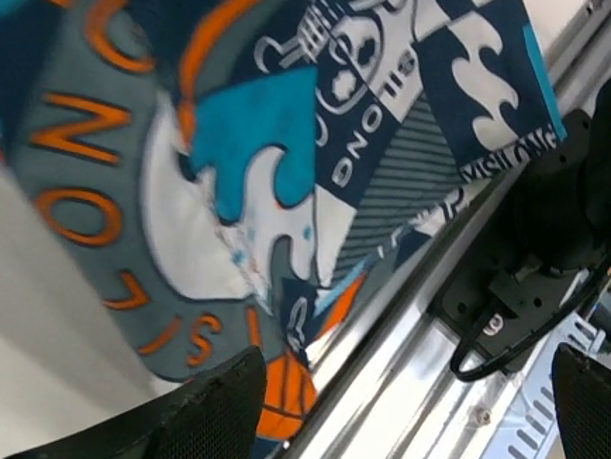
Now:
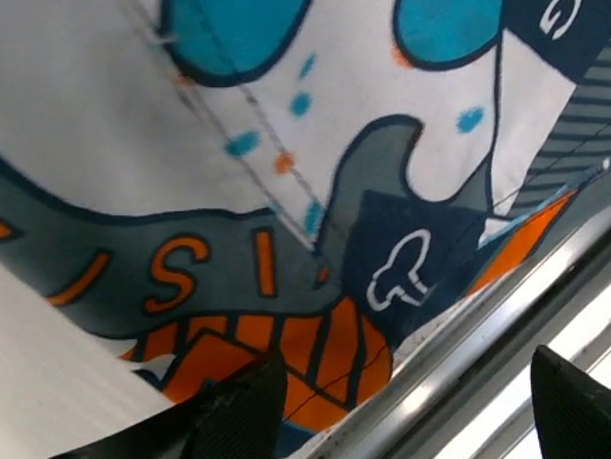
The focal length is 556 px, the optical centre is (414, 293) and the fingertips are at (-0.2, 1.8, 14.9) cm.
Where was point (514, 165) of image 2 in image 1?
[329, 256]
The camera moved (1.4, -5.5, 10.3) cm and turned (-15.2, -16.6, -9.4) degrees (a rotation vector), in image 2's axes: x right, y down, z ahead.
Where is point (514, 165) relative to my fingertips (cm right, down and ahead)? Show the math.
In image 1: (329, 256)
Lens distortion: small
With the camera's turn undone = (329, 256) rotated by (15.2, 16.6, 9.4) degrees = (512, 100)
Parallax in y = 100 - 165 = -65 px
Pixels from centre = 100 - 293 = -193 px
Depth = (focal length · move down - pixels from centre · move ahead) / parallax = (556 · (-5.5) - (-193) · 10.3) / (-65) = (-3058 - (-1987.9)) / (-65) = -1070.1 / (-65) = 16.5 cm
Right of the camera = (x - centre x) · depth / focal length = (514 - 414) · 16.5 / 556 = 3.0 cm
Down from the camera = (y - centre y) · depth / focal length = (165 - 293) · 16.5 / 556 = -3.8 cm
Offset = (right, down, depth) - fingertips = (3.0, -3.8, 16.5) - (-0.2, 1.8, 14.9) = (3.2, -5.6, 1.6) cm
Between the fingers? no
